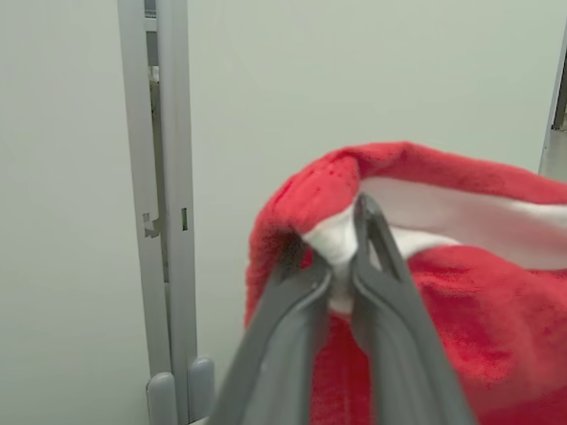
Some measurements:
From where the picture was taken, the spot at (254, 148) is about 71 centimeters away.
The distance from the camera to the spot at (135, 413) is 75 centimeters.
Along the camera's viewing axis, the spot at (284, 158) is 75 centimeters out.
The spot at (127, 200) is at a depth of 64 centimeters.
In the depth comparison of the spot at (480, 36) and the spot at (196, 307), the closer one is the spot at (196, 307).
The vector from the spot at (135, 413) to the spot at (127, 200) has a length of 34 centimeters.
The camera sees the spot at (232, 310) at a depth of 79 centimeters.
